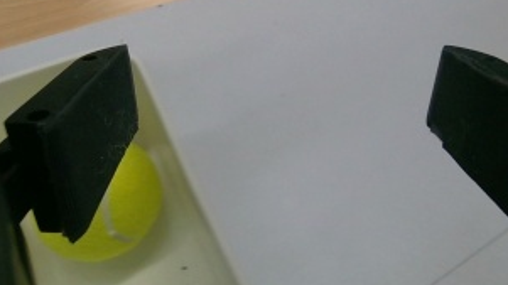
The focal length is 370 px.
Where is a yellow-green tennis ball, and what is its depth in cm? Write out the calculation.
Pixel: (129, 209)
Edges: (69, 257), (156, 172)
Size in the image = sqrt((156 - 69)**2 + (257 - 172)**2) = 122 px
Physical size ~ 6.3 cm
Depth = focal length * physical size / size in the image = 370 * 6.3 / 122 = 19.1 cm
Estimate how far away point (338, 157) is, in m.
0.267
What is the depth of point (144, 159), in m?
0.198
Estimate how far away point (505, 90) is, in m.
0.073
